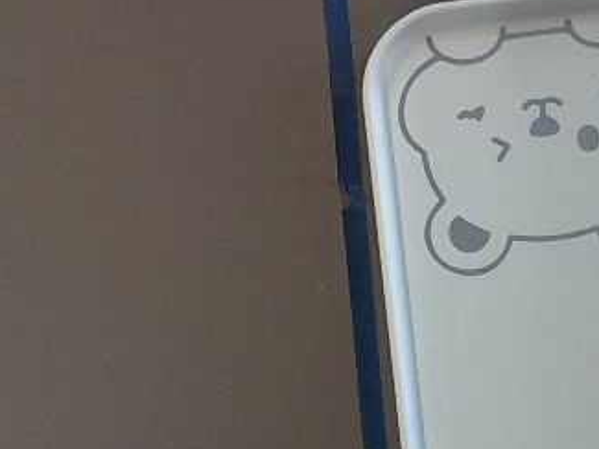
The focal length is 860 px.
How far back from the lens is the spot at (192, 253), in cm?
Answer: Around 36.1 cm.
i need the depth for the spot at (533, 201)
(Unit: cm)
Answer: Estimated at 36.1 cm.
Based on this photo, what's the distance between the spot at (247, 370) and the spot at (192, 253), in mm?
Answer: They're about 55 mm apart.
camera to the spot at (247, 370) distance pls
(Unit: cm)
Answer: 36.7 cm, roughly.
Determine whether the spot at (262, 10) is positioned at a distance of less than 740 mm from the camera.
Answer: Yep.
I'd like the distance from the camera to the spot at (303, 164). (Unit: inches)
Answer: 14.1 in.
